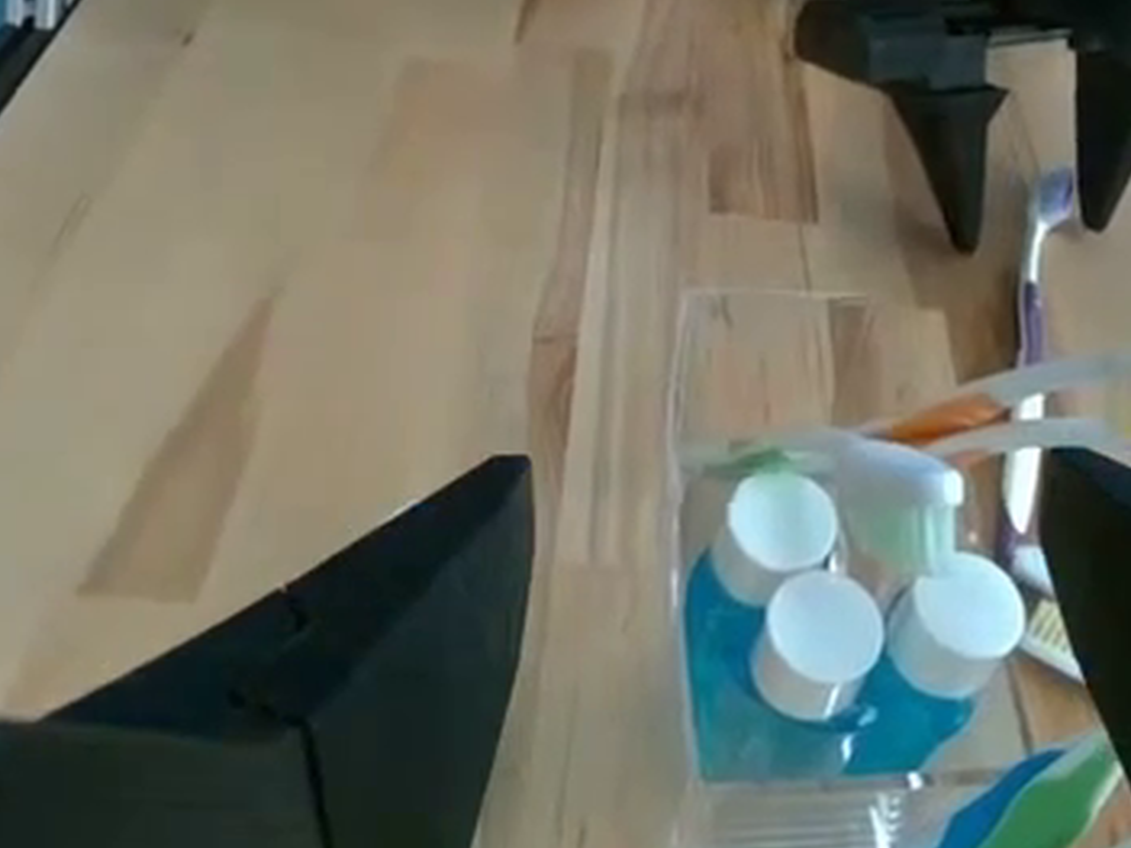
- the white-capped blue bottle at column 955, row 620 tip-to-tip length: 50 millimeters
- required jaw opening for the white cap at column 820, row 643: 21 millimeters
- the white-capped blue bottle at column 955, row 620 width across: 20 millimeters
